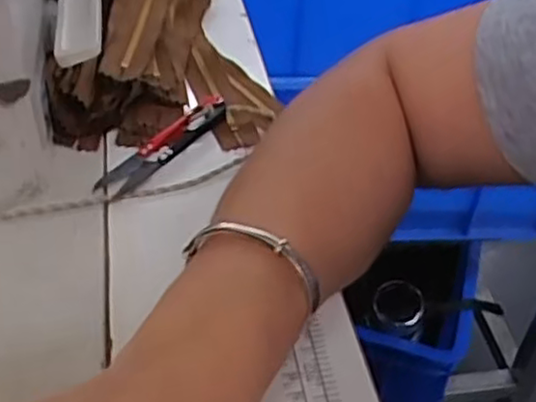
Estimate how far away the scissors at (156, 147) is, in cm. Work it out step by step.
Edge pixels: (104, 192), (222, 100)
True size across the line of sight ≈ 9.0 cm
Size in the image = √((222 − 104)² + (192 − 100)²) = 150 px
Focal length ≈ 700 px
Distance = focal length × true size ÷ size in the image = 700 × 9.0 ÷ 150 = 42.0 cm
